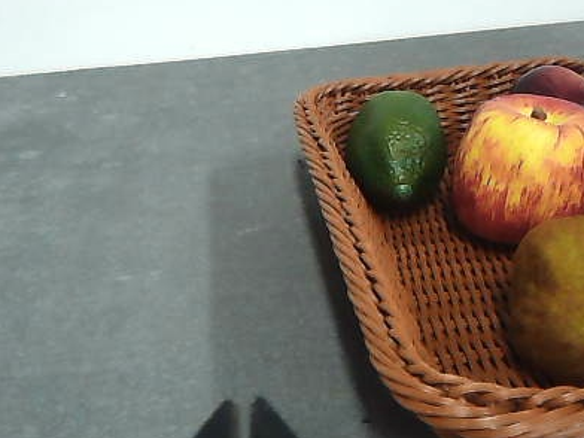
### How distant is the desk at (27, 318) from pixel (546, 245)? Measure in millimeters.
247 mm

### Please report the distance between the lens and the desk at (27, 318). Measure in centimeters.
34 cm

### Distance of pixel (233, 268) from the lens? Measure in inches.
15 in

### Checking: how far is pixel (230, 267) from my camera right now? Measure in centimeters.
37 cm

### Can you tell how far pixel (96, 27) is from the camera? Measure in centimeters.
68 cm

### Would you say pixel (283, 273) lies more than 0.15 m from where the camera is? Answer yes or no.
yes

